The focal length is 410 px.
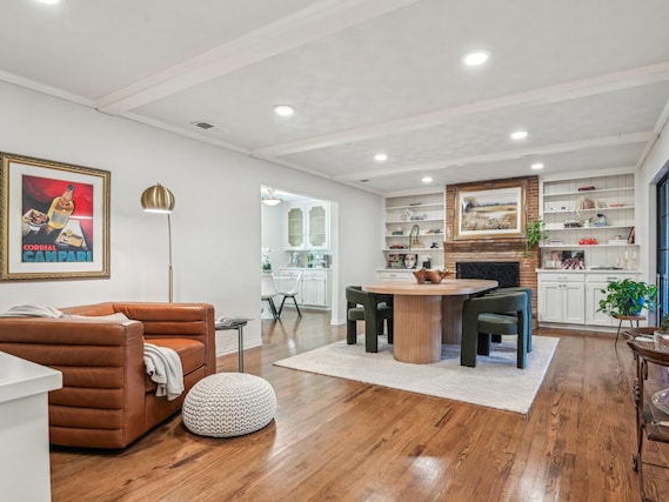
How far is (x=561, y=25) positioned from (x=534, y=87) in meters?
0.88

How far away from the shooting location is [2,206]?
3.05 meters

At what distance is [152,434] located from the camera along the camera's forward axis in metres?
2.60

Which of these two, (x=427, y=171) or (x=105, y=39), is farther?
(x=427, y=171)

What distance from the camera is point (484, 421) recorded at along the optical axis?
2.74 metres

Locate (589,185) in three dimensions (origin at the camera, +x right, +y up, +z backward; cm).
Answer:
(403, 104, -637)

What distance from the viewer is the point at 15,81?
3.09m

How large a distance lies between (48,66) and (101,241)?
1401 mm

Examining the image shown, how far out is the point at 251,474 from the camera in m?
2.11

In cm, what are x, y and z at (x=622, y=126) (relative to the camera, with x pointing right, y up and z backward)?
(294, 127, -410)

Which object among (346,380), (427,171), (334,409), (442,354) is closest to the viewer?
(334,409)

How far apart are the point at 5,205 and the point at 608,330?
726 centimetres

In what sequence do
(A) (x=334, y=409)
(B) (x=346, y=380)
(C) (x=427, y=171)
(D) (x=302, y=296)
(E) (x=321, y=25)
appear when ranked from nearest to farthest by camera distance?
(E) (x=321, y=25), (A) (x=334, y=409), (B) (x=346, y=380), (C) (x=427, y=171), (D) (x=302, y=296)

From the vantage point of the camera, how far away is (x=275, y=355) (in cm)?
462

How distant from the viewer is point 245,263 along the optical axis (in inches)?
200

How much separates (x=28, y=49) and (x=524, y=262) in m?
6.67

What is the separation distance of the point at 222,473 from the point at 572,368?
3.49 meters

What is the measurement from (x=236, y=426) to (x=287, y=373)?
1402mm

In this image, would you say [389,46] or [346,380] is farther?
[346,380]

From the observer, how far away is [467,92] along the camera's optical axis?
3.30m

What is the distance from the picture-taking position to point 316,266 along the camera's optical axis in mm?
9075

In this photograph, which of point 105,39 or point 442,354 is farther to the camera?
point 442,354

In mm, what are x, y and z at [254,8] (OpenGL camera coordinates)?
(-436, 1325, -2254)
